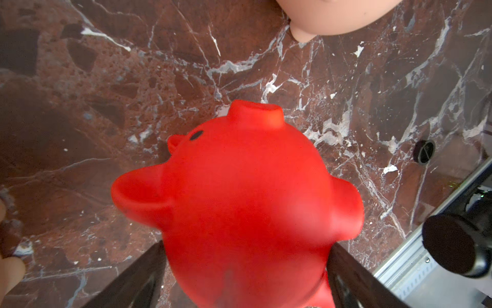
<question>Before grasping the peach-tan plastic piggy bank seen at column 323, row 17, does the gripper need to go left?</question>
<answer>No.</answer>
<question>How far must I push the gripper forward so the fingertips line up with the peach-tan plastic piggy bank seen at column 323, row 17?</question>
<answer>~6.5 centimeters.</answer>
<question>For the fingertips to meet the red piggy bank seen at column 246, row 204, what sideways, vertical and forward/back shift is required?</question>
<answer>0.1 centimeters to the right / 4.1 centimeters up / 1.0 centimeters back.</answer>
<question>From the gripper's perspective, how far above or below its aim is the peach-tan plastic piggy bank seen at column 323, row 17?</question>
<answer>10.9 centimeters up.</answer>
